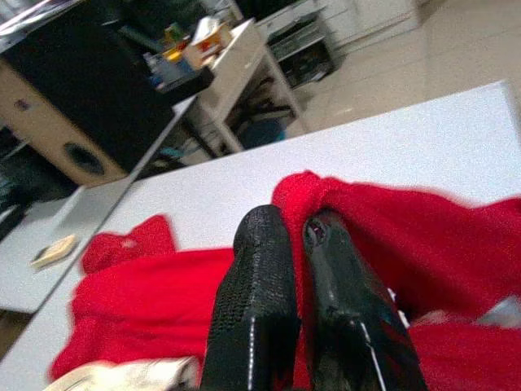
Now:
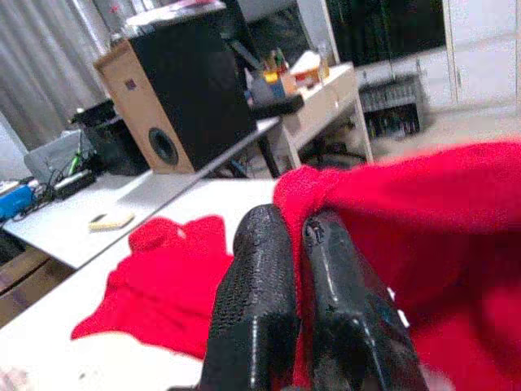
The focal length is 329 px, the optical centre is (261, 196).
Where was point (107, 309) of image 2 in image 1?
[79, 341]
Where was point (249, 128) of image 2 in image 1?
[167, 115]
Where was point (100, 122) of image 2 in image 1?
[6, 153]
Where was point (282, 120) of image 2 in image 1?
[198, 97]
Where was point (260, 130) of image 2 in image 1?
[179, 114]
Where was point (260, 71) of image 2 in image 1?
[161, 52]
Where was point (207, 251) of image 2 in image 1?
[160, 252]
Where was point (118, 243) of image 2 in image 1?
[69, 272]
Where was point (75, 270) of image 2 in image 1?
[33, 313]
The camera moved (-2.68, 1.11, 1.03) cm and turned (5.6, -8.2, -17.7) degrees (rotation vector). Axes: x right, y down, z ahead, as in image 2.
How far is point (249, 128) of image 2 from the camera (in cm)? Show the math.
In image 1: (167, 115)
Lens distortion: small
With the camera's turn undone = (167, 115) rotated by (-5.6, 8.2, 17.7) degrees = (240, 133)
Shift in x = 240 − 249 = -9 px, too small to triangulate
Estimated depth ≈ 98.8 cm
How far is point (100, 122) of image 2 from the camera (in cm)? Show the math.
In image 1: (6, 153)
Lens distortion: small
With the camera's turn undone = (6, 153) rotated by (-5.6, 8.2, 17.7) degrees = (94, 127)
Shift in x = 94 − 100 = -6 px, too small to triangulate
Estimated depth ≈ 107.5 cm
